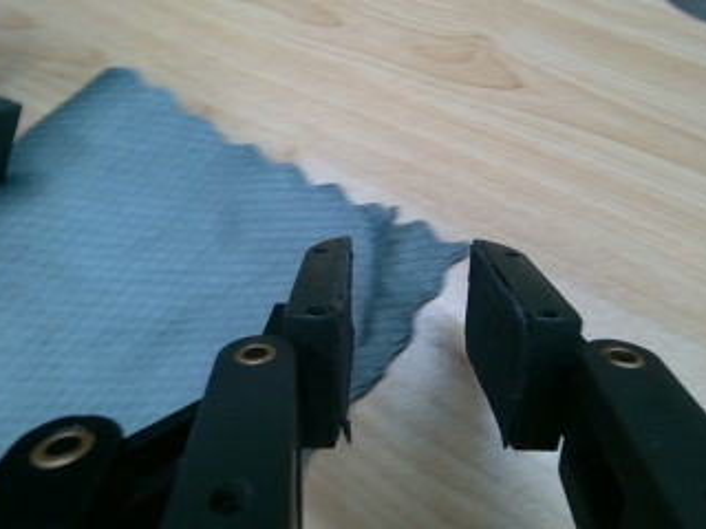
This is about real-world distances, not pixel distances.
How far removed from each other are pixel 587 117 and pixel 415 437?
0.111 m

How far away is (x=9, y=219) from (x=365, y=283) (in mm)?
94

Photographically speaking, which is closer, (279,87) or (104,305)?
(104,305)

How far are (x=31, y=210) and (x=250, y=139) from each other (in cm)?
6.1

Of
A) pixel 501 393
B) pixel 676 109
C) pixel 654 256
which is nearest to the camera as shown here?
pixel 501 393

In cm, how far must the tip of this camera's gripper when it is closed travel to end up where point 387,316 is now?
0.9

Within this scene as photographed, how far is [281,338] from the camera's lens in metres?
0.072

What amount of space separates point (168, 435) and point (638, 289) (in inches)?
4.47

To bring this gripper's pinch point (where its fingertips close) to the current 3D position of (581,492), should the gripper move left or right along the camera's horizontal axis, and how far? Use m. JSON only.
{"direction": "right", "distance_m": 0.019}

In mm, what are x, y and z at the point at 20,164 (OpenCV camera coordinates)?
(-90, -27, 133)

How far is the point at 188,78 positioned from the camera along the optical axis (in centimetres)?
16.0

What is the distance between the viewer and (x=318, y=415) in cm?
7.3

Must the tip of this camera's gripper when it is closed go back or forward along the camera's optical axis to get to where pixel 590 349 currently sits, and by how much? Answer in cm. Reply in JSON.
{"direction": "back", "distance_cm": 4.2}

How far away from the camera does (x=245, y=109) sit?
15.3cm

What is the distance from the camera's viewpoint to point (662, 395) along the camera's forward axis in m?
0.060

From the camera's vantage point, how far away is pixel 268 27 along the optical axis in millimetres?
171

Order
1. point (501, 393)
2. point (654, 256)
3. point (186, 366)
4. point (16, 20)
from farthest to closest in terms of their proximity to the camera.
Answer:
point (16, 20) > point (654, 256) > point (186, 366) > point (501, 393)

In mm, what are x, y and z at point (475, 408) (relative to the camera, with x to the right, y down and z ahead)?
(28, 33, 108)

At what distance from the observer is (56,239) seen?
12.6 cm

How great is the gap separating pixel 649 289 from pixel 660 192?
0.106 ft

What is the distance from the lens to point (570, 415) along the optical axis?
71 millimetres

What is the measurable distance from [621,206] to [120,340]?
5.37 inches

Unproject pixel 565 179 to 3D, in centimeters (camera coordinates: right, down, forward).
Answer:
(6.2, -2.5, 13.6)

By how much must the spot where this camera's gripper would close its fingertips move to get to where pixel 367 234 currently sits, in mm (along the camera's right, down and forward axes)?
(-10, -16, 7)

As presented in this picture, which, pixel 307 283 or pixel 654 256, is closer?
pixel 307 283

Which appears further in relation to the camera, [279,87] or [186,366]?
[279,87]

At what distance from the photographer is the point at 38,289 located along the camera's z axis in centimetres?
12.1
